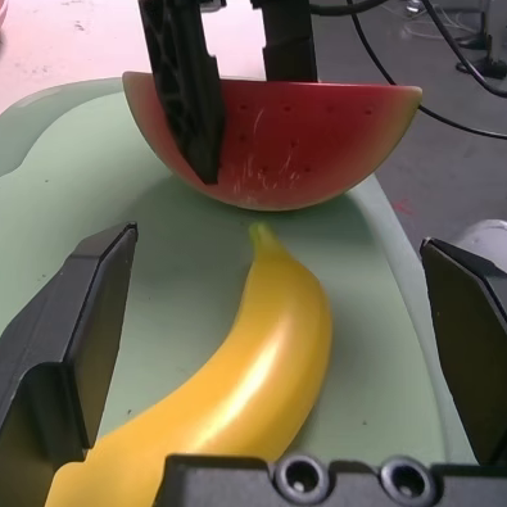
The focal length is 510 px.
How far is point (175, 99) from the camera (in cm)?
21.4
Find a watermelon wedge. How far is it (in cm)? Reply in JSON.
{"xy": [302, 141], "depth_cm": 22.6}
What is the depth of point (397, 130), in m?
0.225
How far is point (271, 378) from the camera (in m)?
0.161
